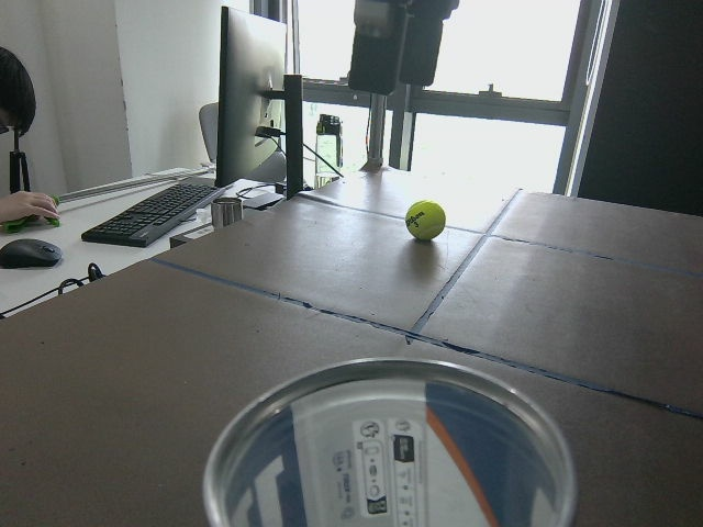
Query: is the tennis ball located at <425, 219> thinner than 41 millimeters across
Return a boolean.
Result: False
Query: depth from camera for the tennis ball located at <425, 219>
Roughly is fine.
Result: 33 inches
